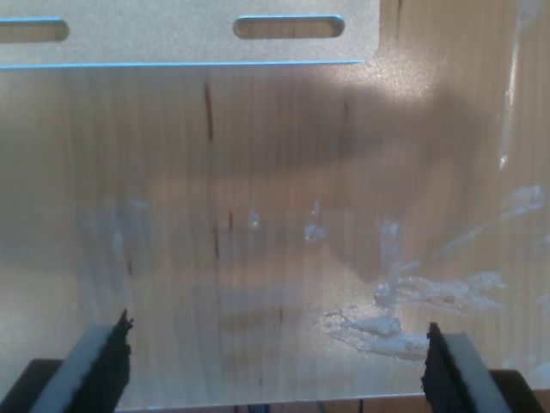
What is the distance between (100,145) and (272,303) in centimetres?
7.0

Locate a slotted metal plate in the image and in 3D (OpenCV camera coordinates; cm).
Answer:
(188,43), at (-2.5, -4.3, 14.2)

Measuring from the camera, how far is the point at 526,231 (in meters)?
0.168

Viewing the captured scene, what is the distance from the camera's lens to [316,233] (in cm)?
16.2

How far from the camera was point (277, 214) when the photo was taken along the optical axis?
0.159 meters

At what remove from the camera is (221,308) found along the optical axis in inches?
6.47

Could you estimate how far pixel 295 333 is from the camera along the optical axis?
168mm

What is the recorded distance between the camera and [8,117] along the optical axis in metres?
0.146

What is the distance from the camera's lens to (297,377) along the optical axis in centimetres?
17.2

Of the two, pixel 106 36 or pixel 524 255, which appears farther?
pixel 524 255

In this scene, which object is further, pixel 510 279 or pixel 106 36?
pixel 510 279

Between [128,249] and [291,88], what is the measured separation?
0.223 feet

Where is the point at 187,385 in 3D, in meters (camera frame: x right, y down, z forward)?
(-0.030, 0.058, 0.169)

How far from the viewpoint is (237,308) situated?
0.165 metres

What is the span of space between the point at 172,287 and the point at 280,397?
0.051 metres

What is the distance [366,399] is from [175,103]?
11.4 centimetres

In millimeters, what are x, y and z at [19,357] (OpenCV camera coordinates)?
(-81, 47, 163)
